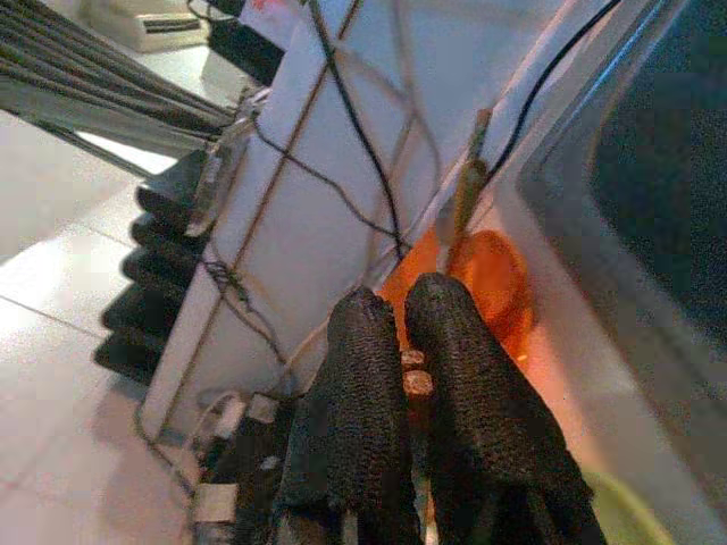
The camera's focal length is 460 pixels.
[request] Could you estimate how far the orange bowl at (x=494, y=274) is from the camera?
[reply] 33.6 cm
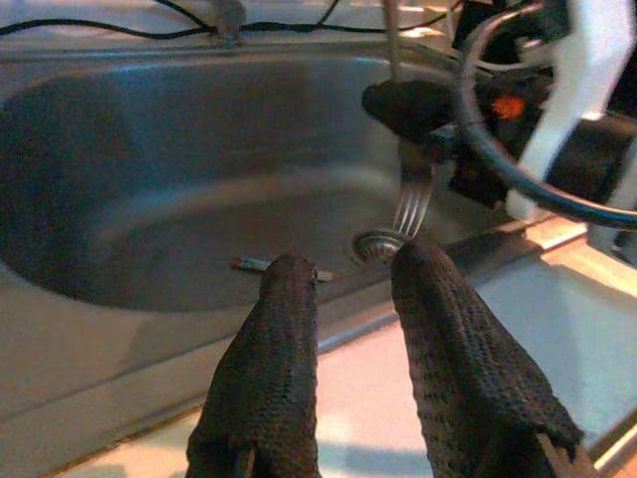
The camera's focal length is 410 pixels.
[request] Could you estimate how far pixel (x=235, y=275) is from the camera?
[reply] 42.2 cm
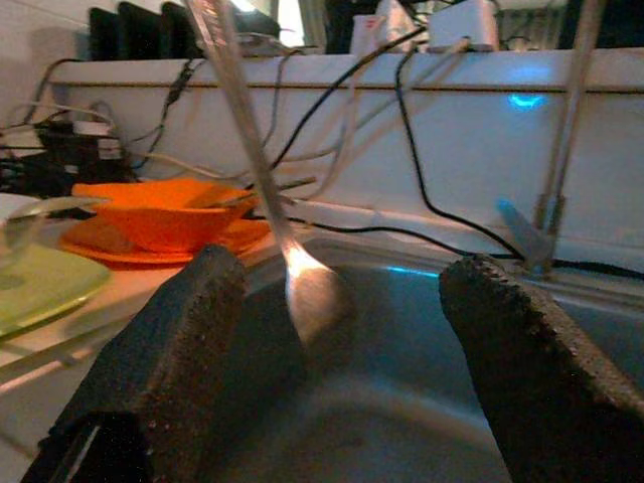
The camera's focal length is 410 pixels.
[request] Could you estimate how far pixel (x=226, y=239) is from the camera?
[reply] 45.4 cm
